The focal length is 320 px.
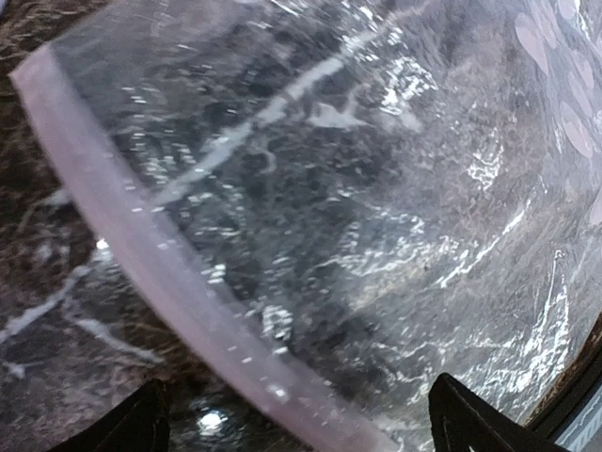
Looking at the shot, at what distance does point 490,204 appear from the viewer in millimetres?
120

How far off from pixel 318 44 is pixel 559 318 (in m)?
0.188

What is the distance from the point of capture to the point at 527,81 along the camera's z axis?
12.4 cm

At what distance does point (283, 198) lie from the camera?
102mm

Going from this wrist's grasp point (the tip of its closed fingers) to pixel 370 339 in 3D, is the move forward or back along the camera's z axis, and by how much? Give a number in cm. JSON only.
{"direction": "forward", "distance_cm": 1.8}

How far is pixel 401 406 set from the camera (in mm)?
115

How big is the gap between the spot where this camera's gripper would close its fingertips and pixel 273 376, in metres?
0.015

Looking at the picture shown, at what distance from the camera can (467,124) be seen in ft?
0.380

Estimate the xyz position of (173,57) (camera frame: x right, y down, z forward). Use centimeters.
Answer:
(-4.0, -5.6, 9.3)

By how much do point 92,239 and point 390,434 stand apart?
139mm

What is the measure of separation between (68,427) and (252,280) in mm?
99

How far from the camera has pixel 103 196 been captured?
0.090 meters

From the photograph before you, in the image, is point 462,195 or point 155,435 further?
point 462,195

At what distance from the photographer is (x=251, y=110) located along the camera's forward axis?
0.099 meters

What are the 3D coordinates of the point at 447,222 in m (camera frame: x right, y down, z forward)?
(0.060, -0.002, 0.115)

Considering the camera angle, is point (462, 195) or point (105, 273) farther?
point (462, 195)

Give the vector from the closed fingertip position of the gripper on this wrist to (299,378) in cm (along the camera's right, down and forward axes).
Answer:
(0.0, -0.1, 1.4)

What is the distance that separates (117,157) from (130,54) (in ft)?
0.121

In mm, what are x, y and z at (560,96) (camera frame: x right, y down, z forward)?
(154, -75, 131)

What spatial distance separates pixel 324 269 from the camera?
0.348 feet

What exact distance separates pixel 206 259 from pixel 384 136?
74 millimetres

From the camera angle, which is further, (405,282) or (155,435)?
(405,282)

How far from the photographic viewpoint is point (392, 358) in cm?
11.3

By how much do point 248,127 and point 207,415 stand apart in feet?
0.331

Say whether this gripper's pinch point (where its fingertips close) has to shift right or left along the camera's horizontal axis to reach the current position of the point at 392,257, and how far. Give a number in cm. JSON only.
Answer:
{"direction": "right", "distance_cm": 3.3}
